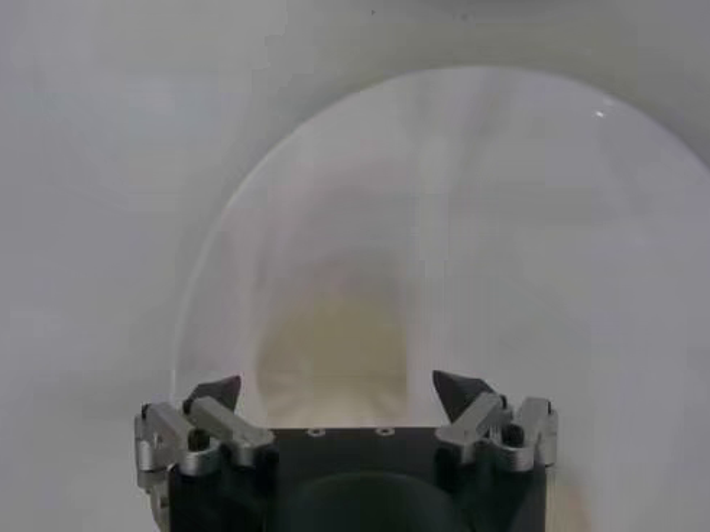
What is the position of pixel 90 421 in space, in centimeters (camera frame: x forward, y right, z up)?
(23.7, -13.9, -8.1)

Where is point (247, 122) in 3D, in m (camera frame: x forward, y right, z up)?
(0.252, -0.057, 0.077)

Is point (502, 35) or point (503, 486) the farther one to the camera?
point (502, 35)

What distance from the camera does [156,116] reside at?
246 millimetres

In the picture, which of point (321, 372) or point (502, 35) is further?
point (502, 35)

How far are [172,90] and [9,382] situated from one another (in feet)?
0.58

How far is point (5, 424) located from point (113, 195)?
132 millimetres

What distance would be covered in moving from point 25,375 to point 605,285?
0.31m

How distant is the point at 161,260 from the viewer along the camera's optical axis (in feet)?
0.80

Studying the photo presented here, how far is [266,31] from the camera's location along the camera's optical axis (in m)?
0.25

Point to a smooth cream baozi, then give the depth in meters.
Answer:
(336,339), 0.250 meters

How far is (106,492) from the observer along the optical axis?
0.24m

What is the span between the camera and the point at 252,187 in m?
0.23

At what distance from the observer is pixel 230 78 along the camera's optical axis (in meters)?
0.25

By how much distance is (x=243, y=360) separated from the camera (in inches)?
9.35

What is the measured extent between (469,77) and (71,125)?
0.21 meters

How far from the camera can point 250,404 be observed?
24.1 cm

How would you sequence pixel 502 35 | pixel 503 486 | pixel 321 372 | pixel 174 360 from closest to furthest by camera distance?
pixel 503 486, pixel 174 360, pixel 321 372, pixel 502 35
